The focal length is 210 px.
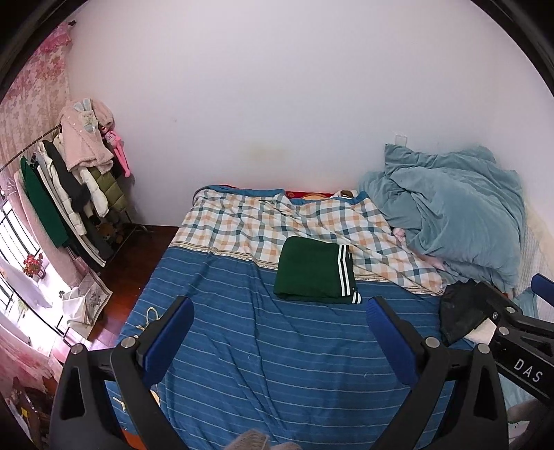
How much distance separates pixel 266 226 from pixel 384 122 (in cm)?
86.6

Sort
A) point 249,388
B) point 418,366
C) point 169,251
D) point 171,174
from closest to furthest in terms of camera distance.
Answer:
point 418,366, point 249,388, point 169,251, point 171,174

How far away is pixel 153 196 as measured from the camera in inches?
58.66

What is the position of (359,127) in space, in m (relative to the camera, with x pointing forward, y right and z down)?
(0.989, 0.435, -0.580)

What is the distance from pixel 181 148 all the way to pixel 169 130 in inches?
6.16

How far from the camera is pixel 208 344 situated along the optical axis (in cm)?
64.5

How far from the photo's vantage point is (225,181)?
4.376 ft

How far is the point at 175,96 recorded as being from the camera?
96.5 cm

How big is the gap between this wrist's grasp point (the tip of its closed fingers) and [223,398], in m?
0.621

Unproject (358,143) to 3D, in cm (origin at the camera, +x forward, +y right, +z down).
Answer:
(105.0, 44.4, -50.9)

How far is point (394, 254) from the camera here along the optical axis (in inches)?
33.41

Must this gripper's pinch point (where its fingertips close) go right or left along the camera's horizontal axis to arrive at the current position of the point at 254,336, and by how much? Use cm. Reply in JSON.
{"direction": "left", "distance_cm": 8.6}

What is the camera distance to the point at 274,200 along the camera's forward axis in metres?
1.206

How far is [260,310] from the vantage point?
76.0cm

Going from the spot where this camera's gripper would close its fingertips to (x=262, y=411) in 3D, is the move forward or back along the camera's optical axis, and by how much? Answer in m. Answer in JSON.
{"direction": "forward", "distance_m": 0.342}

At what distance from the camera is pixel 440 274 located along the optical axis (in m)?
0.741

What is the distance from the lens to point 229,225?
43.07 inches

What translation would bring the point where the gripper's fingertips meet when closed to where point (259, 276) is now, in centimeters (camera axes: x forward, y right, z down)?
(74.9, -8.3, 13.6)

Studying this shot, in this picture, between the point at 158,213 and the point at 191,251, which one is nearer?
the point at 191,251

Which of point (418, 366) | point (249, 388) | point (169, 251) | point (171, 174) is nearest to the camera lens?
point (418, 366)

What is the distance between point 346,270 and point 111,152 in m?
1.614

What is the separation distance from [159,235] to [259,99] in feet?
4.606

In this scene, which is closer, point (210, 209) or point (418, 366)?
point (418, 366)

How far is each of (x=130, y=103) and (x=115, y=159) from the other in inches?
17.08

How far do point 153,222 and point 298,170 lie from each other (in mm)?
1360

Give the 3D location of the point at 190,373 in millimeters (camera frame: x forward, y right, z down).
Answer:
(554, -295, 459)
